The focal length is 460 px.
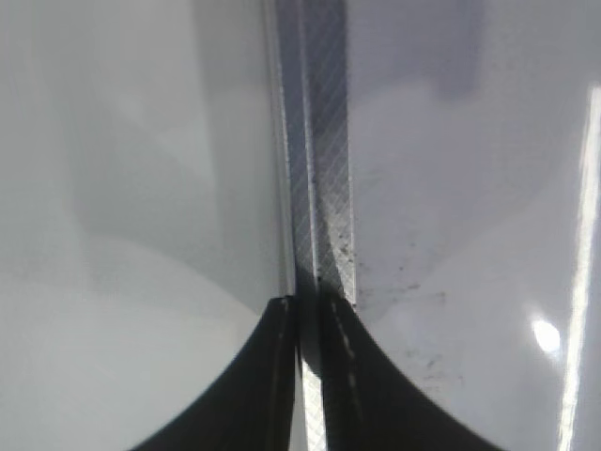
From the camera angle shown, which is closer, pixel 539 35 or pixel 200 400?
pixel 200 400

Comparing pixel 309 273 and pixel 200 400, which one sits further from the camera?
pixel 309 273

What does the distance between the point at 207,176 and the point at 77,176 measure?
2.9cm

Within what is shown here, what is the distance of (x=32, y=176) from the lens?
10.4cm

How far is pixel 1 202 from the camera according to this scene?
0.104m

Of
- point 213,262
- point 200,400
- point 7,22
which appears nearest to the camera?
point 200,400

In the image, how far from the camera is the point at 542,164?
119 millimetres

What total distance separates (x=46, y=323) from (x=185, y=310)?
33 millimetres

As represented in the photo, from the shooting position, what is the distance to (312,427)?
0.425ft

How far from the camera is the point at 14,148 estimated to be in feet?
0.334

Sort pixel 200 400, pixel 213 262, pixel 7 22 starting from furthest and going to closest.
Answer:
1. pixel 213 262
2. pixel 7 22
3. pixel 200 400

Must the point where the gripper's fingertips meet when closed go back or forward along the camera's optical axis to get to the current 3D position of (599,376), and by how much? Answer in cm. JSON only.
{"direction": "forward", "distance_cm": 2.3}

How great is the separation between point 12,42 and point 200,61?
0.124 feet

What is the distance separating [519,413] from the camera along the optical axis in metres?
0.143

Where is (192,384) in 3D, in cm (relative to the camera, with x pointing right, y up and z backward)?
(-2.9, -4.8, -12.7)

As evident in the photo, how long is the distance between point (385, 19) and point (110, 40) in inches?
2.37

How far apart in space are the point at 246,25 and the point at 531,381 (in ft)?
0.423

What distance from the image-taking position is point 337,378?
85 mm

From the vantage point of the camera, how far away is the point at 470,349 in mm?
134

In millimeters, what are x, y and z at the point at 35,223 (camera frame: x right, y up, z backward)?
(-61, -3, -107)

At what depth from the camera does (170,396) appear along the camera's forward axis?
127 mm

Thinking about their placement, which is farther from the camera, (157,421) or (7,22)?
(157,421)

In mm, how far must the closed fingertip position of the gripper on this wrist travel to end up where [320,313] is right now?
12

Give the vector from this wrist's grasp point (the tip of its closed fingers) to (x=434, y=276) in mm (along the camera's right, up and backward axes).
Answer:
(34, 14, -5)

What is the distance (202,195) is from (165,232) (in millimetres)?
13

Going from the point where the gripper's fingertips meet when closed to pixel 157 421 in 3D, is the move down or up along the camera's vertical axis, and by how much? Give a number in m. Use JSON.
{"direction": "down", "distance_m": 0.026}

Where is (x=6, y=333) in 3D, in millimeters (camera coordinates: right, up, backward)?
(-71, -30, -113)
